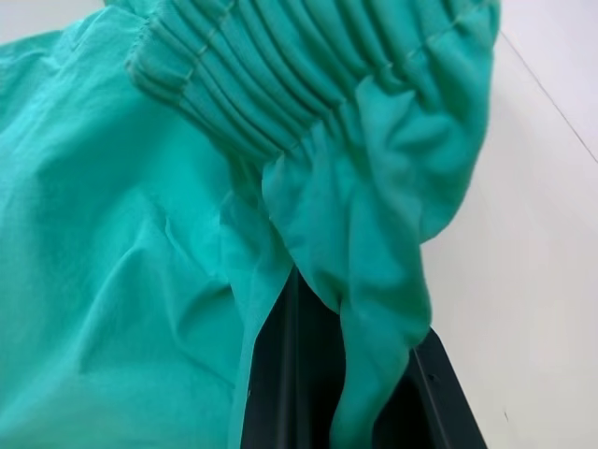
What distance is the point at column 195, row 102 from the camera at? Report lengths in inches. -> 2.7 inches
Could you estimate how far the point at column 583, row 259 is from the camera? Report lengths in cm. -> 23.7 centimetres
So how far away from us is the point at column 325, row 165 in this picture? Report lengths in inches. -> 2.5 inches
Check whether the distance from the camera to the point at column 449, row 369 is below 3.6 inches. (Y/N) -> Y
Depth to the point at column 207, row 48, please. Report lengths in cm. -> 6.4 centimetres
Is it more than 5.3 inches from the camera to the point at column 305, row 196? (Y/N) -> N
